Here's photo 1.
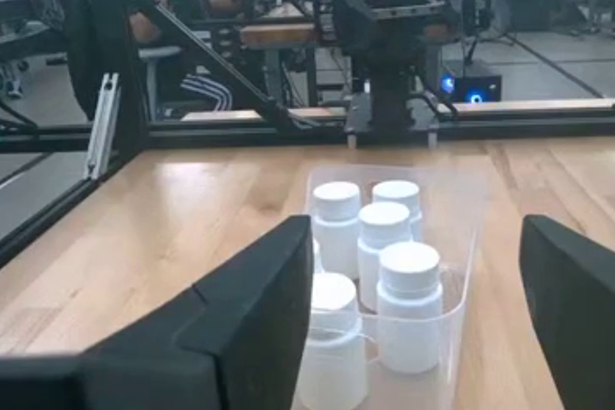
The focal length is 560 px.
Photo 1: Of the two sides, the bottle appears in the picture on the right.
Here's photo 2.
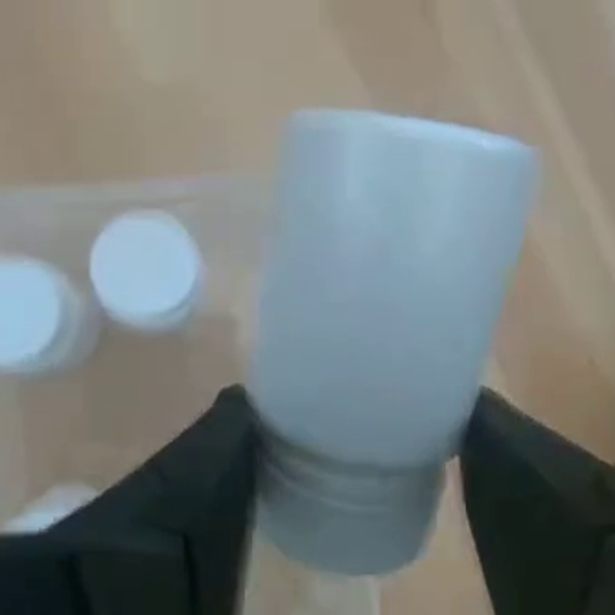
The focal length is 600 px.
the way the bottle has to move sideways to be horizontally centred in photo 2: left.
